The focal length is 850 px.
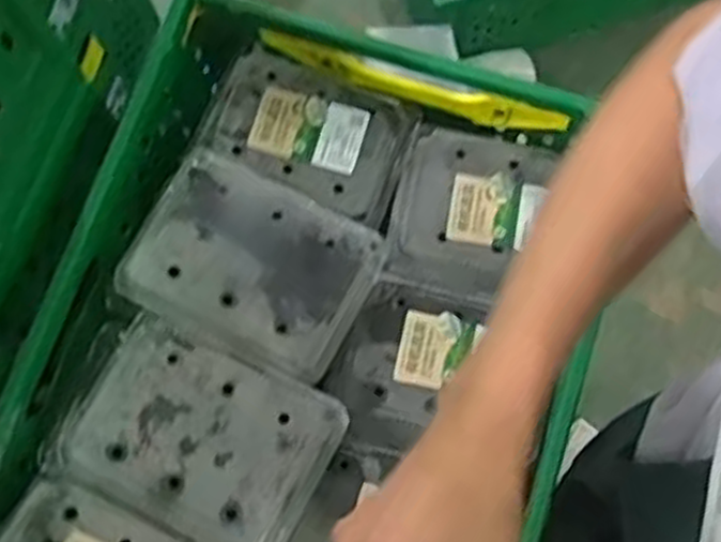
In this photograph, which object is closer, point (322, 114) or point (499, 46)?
point (322, 114)

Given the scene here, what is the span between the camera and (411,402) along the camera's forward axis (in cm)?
63.9

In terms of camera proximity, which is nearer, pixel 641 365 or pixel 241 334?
pixel 241 334

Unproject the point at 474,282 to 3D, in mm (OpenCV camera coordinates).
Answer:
(90, 9, 662)

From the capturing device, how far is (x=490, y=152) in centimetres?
68.6

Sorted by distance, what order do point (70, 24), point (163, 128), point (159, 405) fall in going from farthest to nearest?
point (70, 24), point (163, 128), point (159, 405)

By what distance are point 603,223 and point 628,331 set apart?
40.40 inches

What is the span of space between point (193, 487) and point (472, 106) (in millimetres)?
378

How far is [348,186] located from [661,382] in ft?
2.833

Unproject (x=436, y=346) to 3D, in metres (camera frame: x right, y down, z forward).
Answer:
(0.059, 0.058, 0.647)

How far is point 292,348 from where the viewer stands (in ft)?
2.002

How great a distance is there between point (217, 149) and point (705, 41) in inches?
17.15

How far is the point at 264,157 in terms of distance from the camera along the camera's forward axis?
2.294 feet

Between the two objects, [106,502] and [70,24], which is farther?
[70,24]

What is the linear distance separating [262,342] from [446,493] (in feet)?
1.005

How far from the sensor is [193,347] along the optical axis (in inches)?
23.70

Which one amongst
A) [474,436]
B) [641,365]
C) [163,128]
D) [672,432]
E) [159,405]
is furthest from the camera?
[641,365]

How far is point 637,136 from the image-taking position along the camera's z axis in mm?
367

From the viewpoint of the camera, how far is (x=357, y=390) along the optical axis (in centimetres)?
65.5

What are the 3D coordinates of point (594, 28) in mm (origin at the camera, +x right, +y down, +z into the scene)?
(408, -422, 1474)

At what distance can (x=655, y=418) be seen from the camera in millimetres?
421

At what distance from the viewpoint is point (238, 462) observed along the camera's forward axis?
22.77 inches

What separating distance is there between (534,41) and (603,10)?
0.127 metres
